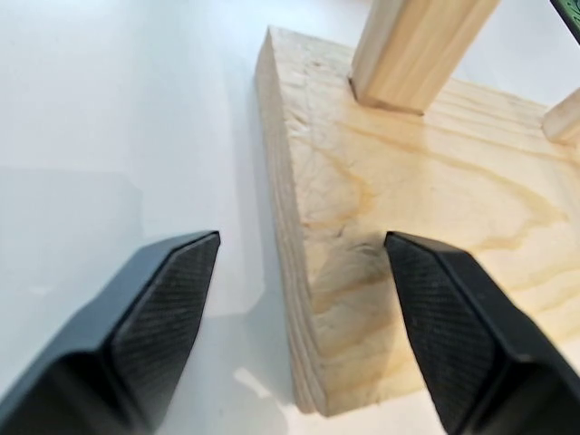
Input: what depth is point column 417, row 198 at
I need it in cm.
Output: 11.7 cm
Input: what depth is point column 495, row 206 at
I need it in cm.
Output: 13.1 cm
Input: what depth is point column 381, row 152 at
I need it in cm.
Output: 12.1 cm
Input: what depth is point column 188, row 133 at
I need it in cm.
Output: 12.3 cm
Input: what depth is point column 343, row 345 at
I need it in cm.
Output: 8.9 cm
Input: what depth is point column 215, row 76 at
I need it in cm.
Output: 14.0 cm
